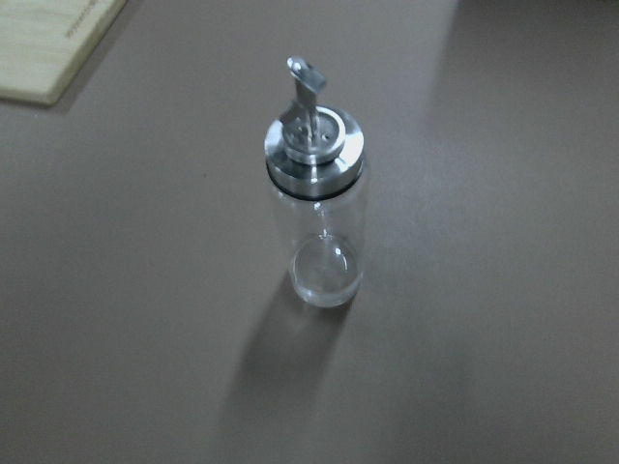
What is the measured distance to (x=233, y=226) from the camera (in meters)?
0.396

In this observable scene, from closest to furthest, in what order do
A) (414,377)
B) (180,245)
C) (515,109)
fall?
(414,377) → (180,245) → (515,109)

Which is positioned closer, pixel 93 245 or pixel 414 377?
pixel 414 377

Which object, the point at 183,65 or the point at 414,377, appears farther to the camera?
the point at 183,65

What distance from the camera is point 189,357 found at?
0.345 meters

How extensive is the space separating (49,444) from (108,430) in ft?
0.141

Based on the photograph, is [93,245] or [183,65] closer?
[93,245]

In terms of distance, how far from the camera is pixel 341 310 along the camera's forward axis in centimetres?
35.5

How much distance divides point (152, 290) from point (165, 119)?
0.614ft

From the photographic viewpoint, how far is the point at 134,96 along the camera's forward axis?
47.9 centimetres

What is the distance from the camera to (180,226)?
1.310ft

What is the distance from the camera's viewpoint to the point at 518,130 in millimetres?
426

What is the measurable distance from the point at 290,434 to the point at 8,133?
0.416 m

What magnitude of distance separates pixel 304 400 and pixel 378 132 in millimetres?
254

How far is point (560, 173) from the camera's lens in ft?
1.318

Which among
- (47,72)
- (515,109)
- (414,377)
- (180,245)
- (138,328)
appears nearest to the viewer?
(414,377)

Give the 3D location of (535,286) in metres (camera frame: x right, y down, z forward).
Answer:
(0.178, 0.045, 0.355)

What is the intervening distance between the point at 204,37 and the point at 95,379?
1.253ft

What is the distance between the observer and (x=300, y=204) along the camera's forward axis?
0.842 feet

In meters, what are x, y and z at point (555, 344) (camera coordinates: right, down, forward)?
(0.183, 0.085, 0.334)

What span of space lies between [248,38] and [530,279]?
0.389m

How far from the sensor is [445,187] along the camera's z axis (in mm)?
402

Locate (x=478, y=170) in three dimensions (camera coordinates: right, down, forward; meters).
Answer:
(0.153, -0.055, 0.408)
